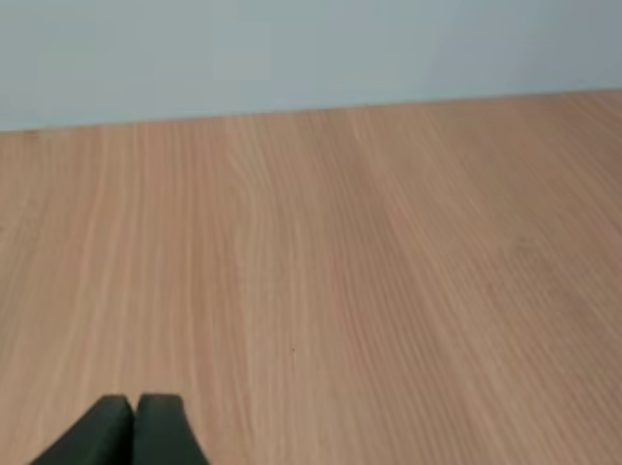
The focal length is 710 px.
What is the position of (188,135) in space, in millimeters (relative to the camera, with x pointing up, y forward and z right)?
(64, 459, -81)

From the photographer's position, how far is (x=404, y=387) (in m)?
0.29

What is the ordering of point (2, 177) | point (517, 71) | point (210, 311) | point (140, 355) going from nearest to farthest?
point (140, 355) → point (210, 311) → point (2, 177) → point (517, 71)

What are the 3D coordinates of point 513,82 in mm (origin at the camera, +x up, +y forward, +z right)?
(103, 505, 137)

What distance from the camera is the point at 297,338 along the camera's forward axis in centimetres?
31.0

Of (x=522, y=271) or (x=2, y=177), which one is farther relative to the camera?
(x=2, y=177)

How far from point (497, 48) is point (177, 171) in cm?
23.0

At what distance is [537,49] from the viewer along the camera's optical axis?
492mm

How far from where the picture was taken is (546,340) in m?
0.32

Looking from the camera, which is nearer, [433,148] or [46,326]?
[46,326]

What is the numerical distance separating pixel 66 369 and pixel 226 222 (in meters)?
0.12

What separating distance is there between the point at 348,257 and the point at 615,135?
213 millimetres

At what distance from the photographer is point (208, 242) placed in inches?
14.39

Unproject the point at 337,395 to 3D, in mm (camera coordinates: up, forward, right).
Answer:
(-65, 284, 10)

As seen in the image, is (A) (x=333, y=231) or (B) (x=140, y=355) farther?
(A) (x=333, y=231)

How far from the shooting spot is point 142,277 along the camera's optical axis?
34.0 centimetres

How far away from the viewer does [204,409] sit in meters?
0.28

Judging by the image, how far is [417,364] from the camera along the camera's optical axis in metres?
0.30

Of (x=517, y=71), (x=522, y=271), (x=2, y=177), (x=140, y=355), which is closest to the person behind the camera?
(x=140, y=355)

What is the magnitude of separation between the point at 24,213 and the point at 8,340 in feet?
0.35

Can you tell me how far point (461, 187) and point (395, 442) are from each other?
186 millimetres

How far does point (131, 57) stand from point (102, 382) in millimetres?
243

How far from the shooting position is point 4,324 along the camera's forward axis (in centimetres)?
31.0
